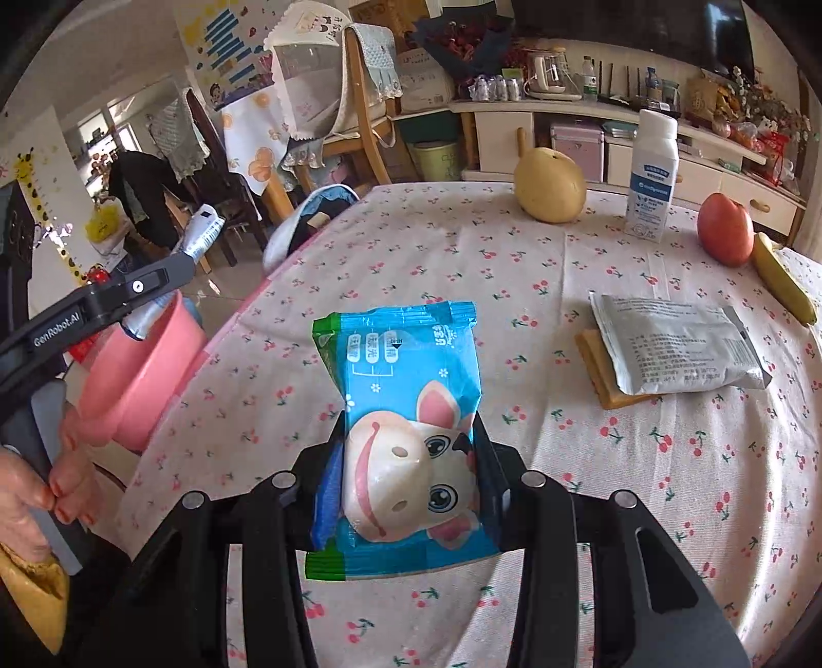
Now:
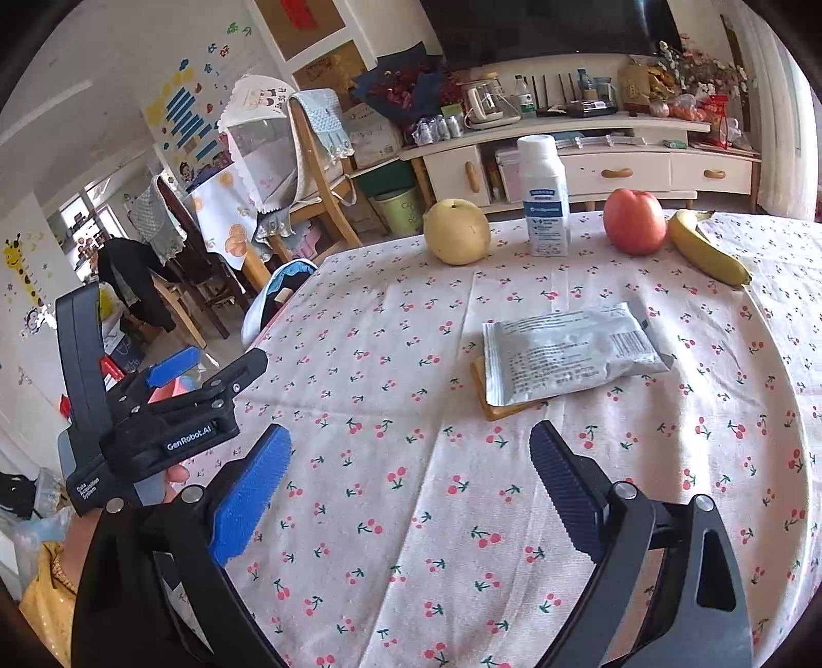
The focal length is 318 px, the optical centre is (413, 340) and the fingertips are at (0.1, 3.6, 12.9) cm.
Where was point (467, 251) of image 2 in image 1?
[562, 208]
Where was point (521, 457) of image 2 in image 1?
[637, 457]
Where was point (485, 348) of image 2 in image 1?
[597, 321]
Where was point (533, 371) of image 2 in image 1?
[662, 360]
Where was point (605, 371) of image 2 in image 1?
[724, 376]
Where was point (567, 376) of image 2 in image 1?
[694, 374]
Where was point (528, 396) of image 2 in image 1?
[658, 389]
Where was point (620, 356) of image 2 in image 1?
[736, 363]
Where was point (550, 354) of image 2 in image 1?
[675, 345]
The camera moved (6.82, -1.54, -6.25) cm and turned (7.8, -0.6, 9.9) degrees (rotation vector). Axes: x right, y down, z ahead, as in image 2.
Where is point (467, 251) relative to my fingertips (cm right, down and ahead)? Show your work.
In image 1: (562, 208)
Lens distortion: too large to triangulate
Depth ≈ 34.9 cm
Right of the camera ≈ 6.2 cm
Down from the camera ≈ -10.1 cm
From the fingertips = (right, down, depth) − fingertips = (6.2, -10.1, 34.9) − (0.1, 3.6, 12.9) = (6.1, -13.7, 22.0) cm
Between the fingers? no
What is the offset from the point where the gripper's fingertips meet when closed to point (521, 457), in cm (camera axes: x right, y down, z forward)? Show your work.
In image 1: (637, 457)
Lens distortion: too large to triangulate
Depth ≈ 18.9 cm
Right of the camera ≈ 7.1 cm
Down from the camera ≈ 7.6 cm
From the fingertips = (right, down, depth) − fingertips = (7.1, 7.6, 18.9) − (0.1, 3.6, 12.9) = (7.0, 4.0, 6.0) cm
Between the fingers? no
